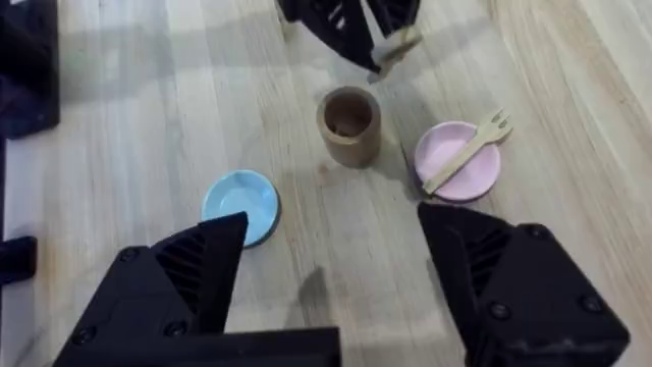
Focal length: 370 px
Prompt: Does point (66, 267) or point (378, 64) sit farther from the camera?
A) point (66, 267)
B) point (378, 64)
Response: A

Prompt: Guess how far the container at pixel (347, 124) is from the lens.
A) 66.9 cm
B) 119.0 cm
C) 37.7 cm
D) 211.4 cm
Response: C

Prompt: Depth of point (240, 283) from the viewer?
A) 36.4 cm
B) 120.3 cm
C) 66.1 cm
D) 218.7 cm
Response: A

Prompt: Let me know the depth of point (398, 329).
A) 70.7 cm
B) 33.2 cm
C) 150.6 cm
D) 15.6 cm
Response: B

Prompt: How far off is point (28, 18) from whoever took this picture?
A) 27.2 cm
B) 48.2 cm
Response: B

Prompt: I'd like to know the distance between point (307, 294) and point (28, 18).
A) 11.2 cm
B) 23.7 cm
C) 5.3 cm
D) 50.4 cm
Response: D

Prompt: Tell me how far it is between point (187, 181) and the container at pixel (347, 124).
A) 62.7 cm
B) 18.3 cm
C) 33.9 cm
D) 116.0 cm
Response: B

